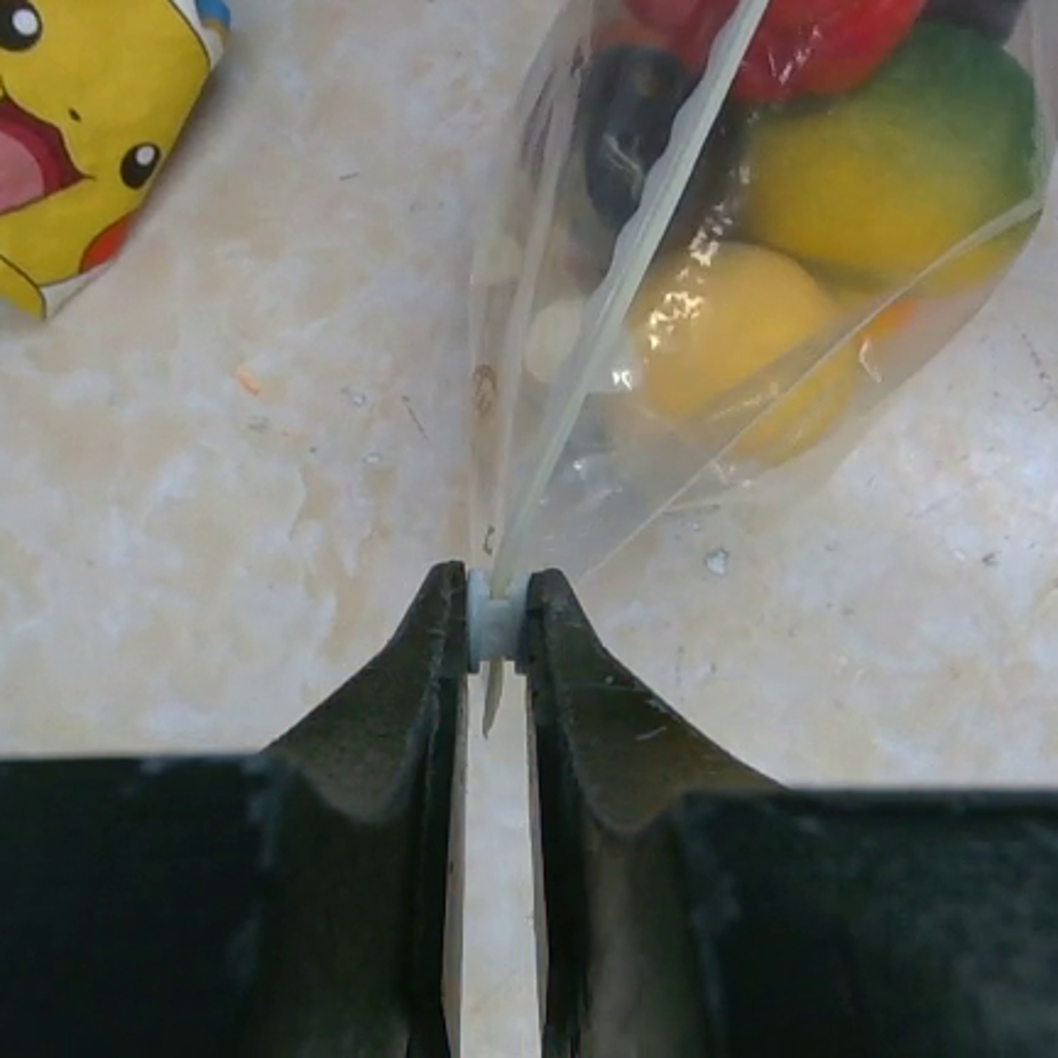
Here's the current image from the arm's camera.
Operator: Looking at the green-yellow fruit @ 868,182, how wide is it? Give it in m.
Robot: 0.04 m
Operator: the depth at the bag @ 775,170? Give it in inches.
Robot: 7 in
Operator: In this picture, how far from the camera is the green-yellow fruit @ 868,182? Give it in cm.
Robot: 19 cm
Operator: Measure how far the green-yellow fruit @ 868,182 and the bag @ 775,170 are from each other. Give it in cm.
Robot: 2 cm
